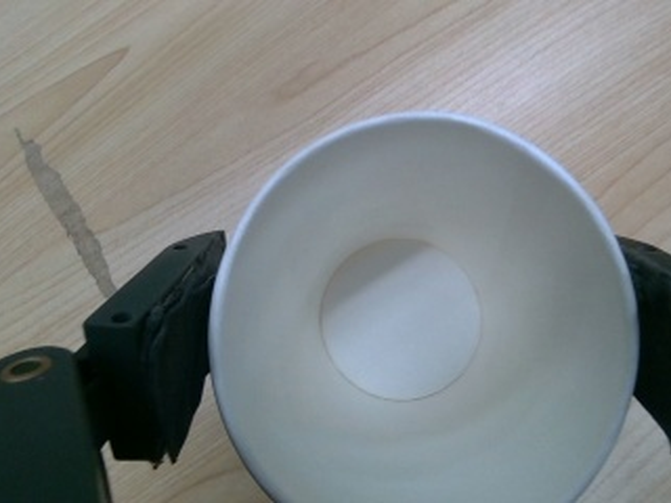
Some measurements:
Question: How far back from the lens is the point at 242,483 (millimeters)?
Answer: 151 mm

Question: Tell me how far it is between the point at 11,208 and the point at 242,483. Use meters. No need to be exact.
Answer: 0.13 m

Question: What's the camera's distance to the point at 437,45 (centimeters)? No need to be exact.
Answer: 16 cm

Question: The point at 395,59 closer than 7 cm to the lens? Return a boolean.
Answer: false

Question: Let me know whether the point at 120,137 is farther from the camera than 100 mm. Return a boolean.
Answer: true

